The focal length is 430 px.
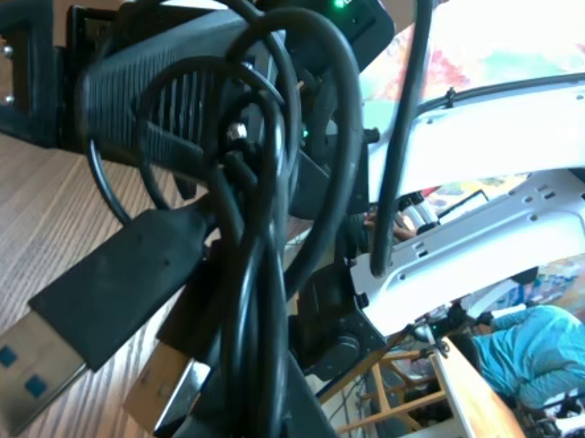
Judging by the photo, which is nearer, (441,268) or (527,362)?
(441,268)

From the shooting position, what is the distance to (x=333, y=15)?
225mm

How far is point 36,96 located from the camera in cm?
17.8

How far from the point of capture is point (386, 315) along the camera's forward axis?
38.2cm

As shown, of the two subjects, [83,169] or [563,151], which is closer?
[563,151]

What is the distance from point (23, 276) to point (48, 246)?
3.8cm

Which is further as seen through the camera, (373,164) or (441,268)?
(441,268)

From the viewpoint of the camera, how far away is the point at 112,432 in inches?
11.59

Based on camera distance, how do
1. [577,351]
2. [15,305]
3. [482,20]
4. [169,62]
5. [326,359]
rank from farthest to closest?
[482,20], [577,351], [326,359], [15,305], [169,62]

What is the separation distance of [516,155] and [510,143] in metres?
0.011

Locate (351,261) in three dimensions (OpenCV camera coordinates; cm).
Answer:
(5.6, 4.1, 41.3)

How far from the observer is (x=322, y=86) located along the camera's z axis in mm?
251

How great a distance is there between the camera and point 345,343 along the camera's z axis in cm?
37.6

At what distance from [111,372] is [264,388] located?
294 mm

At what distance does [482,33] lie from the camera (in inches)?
89.69

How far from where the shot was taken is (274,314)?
7.9 centimetres

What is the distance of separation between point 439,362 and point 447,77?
157.4 centimetres

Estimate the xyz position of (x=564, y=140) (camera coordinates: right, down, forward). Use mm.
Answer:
(177, -51, 291)

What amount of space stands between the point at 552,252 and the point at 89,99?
0.356 m

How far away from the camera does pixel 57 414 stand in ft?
0.870

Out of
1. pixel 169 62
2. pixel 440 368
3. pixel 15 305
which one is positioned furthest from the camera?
pixel 440 368

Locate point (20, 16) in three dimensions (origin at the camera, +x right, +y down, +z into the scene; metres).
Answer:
(-0.108, -0.081, 0.161)

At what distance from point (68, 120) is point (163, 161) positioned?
0.094 metres
